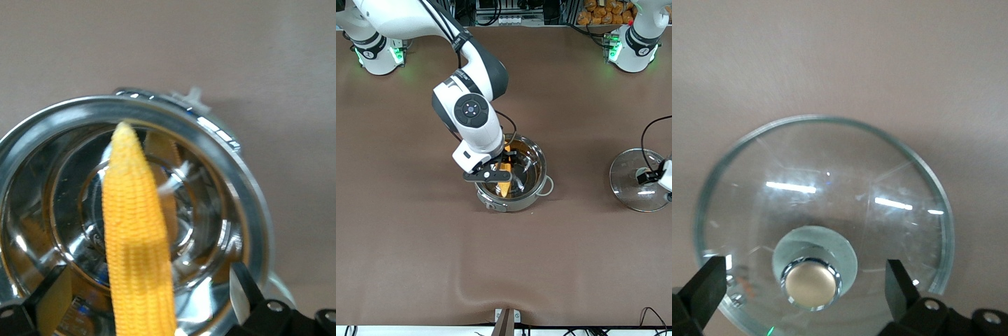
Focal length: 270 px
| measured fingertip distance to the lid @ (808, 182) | 9.6 cm |
